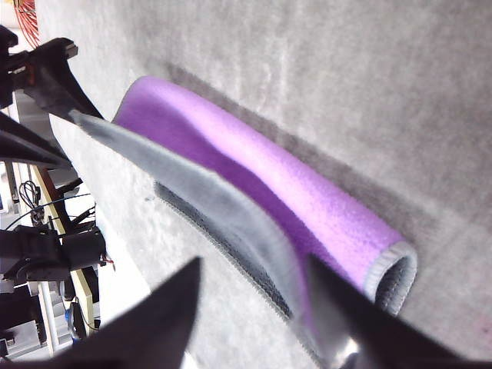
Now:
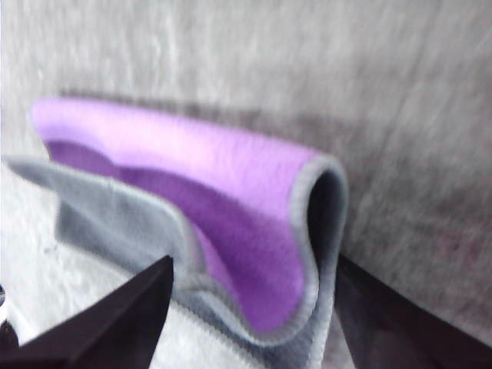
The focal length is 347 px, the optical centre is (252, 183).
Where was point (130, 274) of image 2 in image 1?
[216, 242]
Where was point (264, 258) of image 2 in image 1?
hidden
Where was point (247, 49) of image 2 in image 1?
[352, 116]
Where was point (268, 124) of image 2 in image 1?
[357, 182]
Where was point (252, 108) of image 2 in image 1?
[345, 164]
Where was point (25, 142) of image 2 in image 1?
hidden
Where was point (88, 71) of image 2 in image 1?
[198, 63]
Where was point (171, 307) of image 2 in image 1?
[245, 276]
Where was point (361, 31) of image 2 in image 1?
[457, 149]
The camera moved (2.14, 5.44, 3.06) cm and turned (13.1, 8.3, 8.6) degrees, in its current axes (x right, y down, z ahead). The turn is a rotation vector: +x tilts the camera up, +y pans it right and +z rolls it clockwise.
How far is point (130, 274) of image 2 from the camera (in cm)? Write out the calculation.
Same point in image 1: (216, 242)
Lens distortion: small
Without the rotation = (216, 242) rotated by (-13.1, -8.3, -8.6) degrees = (176, 340)
Disparity in y = 340 − 274 = 66 px
Pixels from centre = 340 − 183 = 157 px
Depth = (focal length × move down − pixels from centre × move ahead) ÷ disparity = (347 × 5.44 − 157 × 3.06) ÷ 66 = (1887.68 − 480.42) ÷ 66 = 1407.26 ÷ 66 = 21.3 cm
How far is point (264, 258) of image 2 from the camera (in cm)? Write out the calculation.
Same point in image 1: hidden, so can't triangulate
Depth ≈ 11.7 cm
